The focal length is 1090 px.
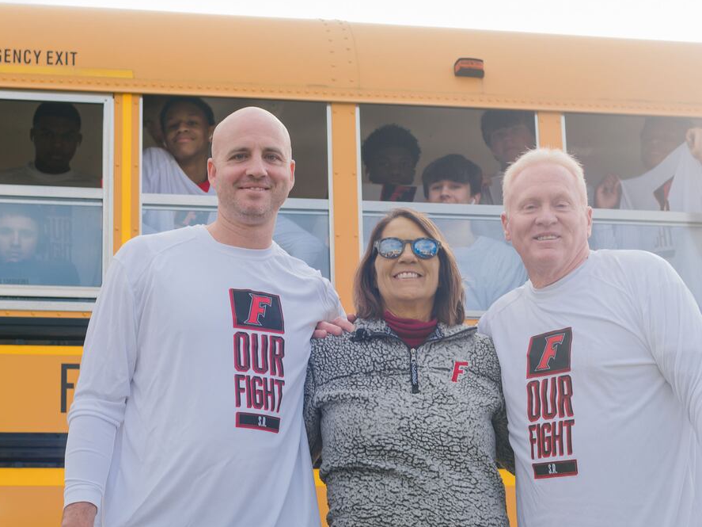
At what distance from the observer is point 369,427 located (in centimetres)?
214

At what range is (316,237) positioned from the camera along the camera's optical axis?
10.6 feet

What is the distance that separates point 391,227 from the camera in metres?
2.41

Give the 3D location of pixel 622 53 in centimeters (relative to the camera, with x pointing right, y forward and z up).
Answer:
(87, 349, 67)

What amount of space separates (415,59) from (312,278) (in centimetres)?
122

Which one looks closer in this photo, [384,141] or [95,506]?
[95,506]

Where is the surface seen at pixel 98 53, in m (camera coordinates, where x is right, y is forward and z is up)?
(-0.73, 3.25, 0.61)

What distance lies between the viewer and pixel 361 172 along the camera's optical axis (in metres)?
3.26

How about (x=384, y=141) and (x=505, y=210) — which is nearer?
(x=505, y=210)

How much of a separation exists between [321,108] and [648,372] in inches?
58.7

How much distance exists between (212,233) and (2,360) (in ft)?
3.27

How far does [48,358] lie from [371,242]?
43.0 inches

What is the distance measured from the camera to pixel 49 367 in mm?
3030

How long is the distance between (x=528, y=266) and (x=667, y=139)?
1.32m

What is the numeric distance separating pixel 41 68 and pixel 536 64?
149 cm

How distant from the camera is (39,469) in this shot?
2.99 metres

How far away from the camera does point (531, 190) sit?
7.63 feet

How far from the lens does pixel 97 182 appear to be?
10.4 ft

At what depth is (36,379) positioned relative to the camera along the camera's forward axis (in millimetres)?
3023

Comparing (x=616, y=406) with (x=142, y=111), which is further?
(x=142, y=111)

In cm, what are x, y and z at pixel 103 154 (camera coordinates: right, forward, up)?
(-71, 318, 31)
